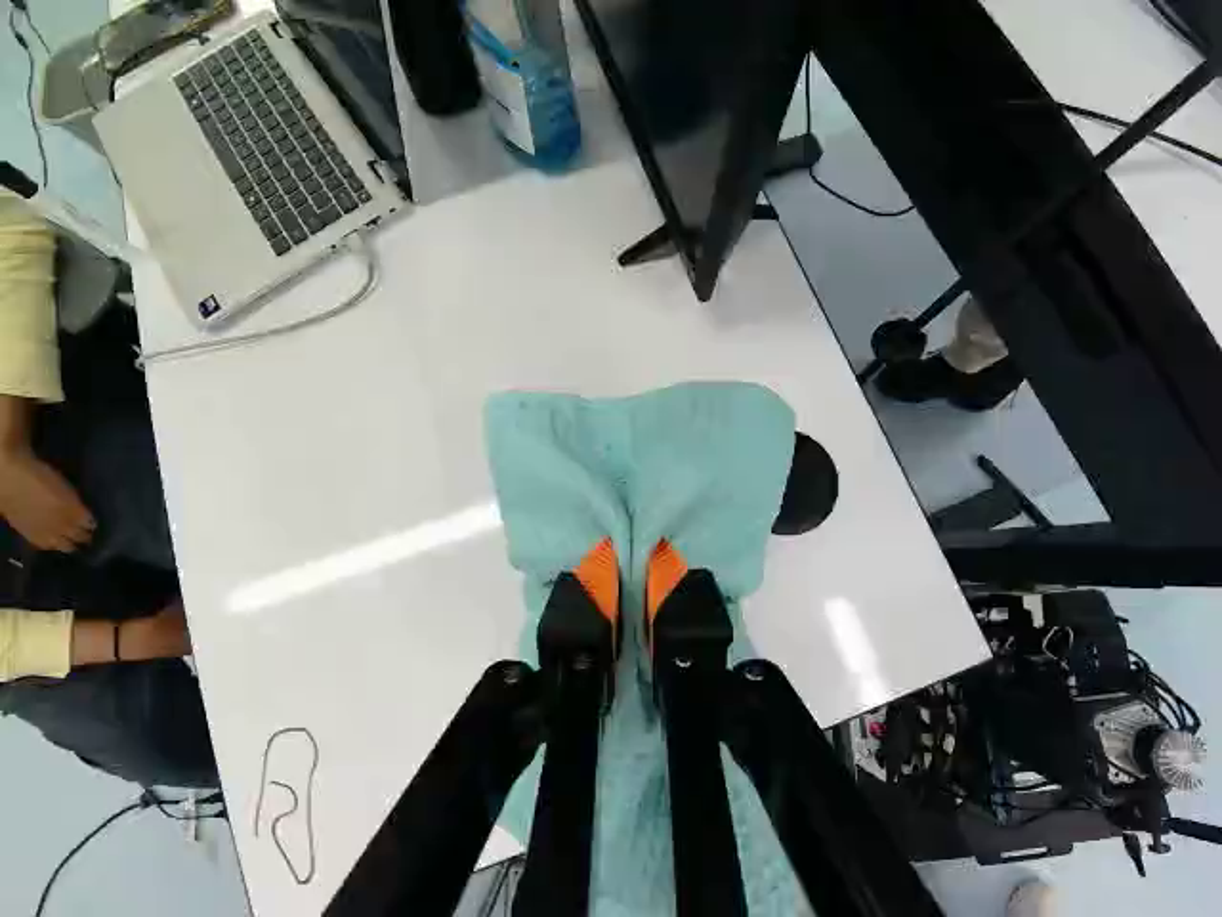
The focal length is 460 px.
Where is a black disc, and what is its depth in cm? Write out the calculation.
Pixel: (810, 486)
Edges: (799, 534), (821, 445)
Span in the image = sqrt((821 - 799)^2 + (534 - 445)^2) = 92 px
Real span ≈ 7.6 cm
Depth = focal length * real span / span in the image = 460 * 7.6 / 92 = 38.0 cm
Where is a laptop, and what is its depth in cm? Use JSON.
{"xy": [258, 163], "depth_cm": 42.9}
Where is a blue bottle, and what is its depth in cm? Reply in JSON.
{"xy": [533, 98], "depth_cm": 36.7}
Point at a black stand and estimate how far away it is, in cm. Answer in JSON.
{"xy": [655, 245], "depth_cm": 40.4}
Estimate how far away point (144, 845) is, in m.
1.026
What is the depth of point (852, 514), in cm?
36.9
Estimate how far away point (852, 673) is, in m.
0.344
